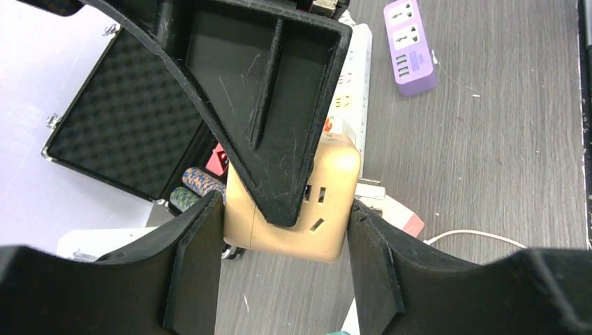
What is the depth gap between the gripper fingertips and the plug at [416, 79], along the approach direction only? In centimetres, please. 26.2 centimetres ahead.
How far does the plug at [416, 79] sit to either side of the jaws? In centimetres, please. 16.3 centimetres to the right.
